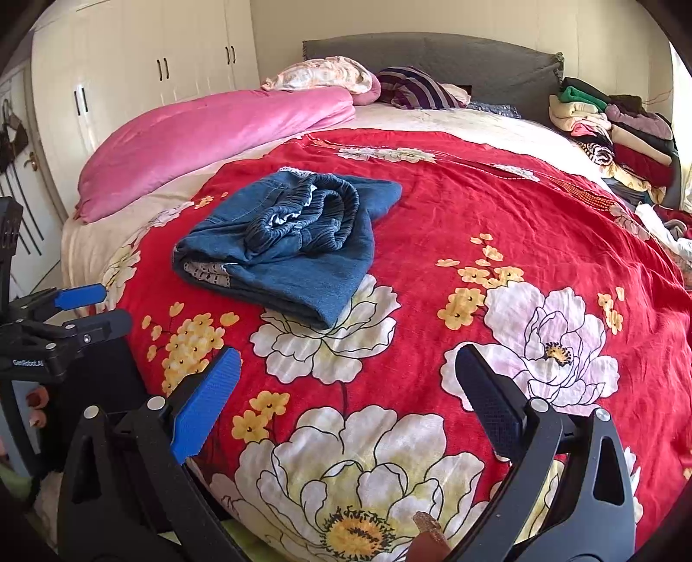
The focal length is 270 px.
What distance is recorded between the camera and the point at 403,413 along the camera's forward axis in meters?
0.14

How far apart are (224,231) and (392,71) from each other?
171.4cm

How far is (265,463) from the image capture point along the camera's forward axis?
13.1cm

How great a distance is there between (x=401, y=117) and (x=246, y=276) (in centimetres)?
108.6

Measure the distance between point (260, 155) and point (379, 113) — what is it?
0.76m

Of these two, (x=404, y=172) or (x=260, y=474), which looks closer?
(x=260, y=474)

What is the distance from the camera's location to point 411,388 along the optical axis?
156 millimetres

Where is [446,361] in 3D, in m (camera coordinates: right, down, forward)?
(0.069, 0.059, 0.166)

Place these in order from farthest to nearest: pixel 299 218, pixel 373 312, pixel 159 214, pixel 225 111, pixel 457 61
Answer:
1. pixel 457 61
2. pixel 225 111
3. pixel 159 214
4. pixel 299 218
5. pixel 373 312

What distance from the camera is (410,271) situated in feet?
0.75

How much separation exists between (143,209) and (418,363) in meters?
0.62

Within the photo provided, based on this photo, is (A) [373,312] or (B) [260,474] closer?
(B) [260,474]

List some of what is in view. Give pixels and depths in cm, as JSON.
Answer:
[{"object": "red flowered blanket", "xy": [498, 216], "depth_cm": 29.8}, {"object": "grey headboard", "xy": [454, 61], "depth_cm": 133.2}, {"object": "pink duvet", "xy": [208, 130], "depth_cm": 60.8}, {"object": "pants", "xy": [286, 247], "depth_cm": 22.8}]

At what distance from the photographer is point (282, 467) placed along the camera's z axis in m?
0.13

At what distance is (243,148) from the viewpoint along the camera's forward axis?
0.69 meters

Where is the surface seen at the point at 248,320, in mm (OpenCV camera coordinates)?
(-80, 37, 208)

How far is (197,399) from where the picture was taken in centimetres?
7.1

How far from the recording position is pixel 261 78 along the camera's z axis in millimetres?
2268
